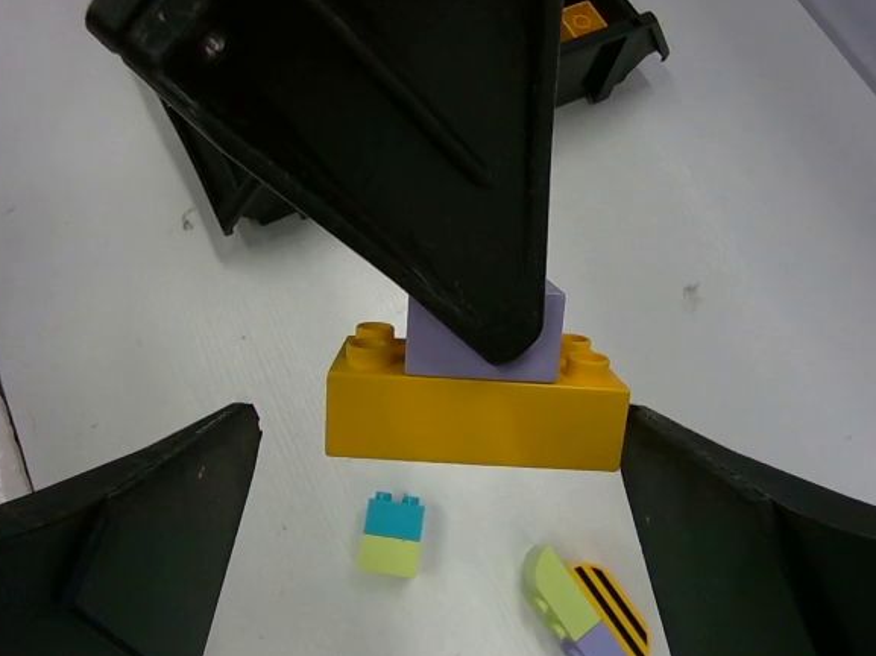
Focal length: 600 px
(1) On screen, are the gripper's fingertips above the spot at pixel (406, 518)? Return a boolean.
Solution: True
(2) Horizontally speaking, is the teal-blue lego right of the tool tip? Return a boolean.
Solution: False
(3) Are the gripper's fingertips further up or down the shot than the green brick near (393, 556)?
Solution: Up
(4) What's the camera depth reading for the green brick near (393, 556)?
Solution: 32.2 cm
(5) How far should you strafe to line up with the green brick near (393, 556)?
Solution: Left by 2.2 cm
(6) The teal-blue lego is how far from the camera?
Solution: 32.8 cm
